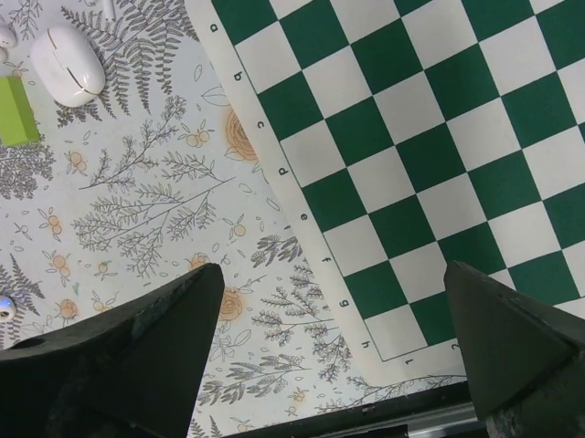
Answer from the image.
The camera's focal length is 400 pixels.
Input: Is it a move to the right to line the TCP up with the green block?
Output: No
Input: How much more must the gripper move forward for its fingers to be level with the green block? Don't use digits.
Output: Eighteen centimetres
